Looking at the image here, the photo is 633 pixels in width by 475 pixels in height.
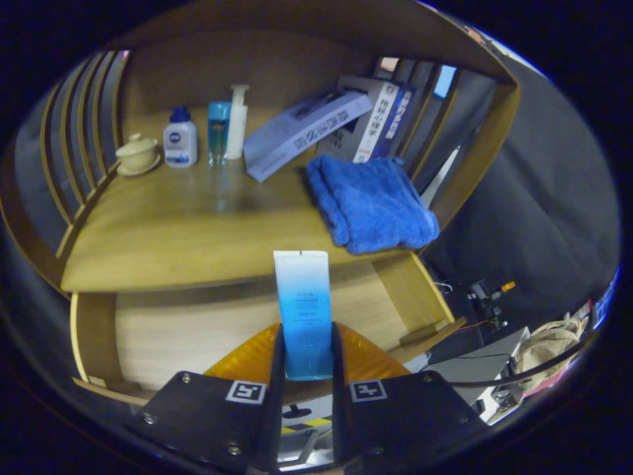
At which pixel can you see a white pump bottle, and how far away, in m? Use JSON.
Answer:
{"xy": [237, 122], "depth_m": 0.322}

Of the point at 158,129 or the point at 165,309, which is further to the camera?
the point at 158,129

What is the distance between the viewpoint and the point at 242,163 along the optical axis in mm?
386

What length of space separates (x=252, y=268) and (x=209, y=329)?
5.57 inches

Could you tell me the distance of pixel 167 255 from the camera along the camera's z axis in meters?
0.20

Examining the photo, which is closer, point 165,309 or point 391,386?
point 391,386

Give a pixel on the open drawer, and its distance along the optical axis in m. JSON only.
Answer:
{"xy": [180, 330], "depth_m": 0.239}

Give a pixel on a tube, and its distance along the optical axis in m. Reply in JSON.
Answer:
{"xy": [303, 310], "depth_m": 0.134}

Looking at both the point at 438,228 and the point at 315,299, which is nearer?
the point at 315,299

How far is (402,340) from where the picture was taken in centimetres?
30.2

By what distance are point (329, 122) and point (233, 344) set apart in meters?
0.40

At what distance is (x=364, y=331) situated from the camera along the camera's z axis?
0.31 m

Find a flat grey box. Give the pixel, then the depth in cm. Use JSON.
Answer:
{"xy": [305, 132], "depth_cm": 29.9}

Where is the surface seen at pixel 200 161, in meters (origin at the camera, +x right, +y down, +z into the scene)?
(-0.230, -0.177, 0.362)

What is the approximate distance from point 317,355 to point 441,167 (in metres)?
1.11

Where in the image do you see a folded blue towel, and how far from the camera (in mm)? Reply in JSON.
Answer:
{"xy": [371, 204], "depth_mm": 269}

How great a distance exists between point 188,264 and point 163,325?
0.15 m

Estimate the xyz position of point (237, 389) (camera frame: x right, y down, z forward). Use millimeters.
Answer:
(-29, 65, 57)

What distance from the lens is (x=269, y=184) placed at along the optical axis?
0.35 meters

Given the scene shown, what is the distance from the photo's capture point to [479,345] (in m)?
0.58

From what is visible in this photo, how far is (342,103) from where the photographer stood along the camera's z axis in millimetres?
285

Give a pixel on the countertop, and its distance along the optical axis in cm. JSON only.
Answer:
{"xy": [180, 224], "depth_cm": 24.0}

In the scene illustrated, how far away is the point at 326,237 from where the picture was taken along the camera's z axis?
29.0cm
